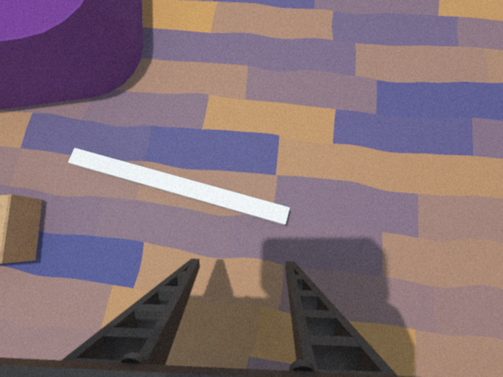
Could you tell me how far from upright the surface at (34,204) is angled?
0°
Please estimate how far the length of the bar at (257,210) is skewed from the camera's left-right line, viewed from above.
16°
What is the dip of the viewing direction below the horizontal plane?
78°
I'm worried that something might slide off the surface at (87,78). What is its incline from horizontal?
90°
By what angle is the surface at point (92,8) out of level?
90°
